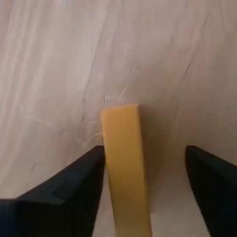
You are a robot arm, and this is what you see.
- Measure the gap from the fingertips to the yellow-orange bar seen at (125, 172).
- 1.1in
